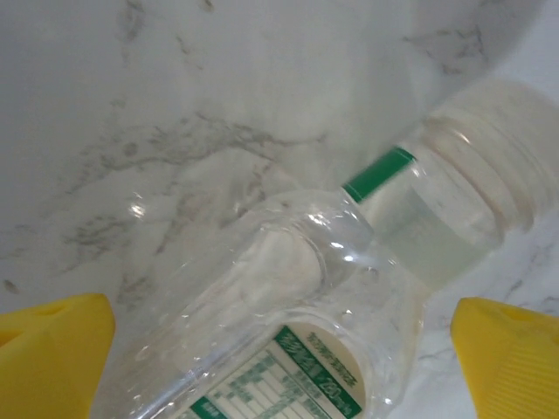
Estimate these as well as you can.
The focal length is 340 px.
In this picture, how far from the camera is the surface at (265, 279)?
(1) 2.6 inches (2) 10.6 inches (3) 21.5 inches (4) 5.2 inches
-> 4
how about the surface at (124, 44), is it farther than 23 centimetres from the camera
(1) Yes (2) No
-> 2
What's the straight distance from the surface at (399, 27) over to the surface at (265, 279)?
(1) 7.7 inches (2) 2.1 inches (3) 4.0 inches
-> 3
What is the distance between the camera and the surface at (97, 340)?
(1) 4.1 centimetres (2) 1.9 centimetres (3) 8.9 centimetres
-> 3
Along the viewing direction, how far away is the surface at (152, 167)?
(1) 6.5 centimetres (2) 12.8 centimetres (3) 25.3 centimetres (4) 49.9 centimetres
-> 2
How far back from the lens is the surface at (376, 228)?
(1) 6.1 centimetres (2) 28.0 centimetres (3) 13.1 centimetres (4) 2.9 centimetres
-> 3
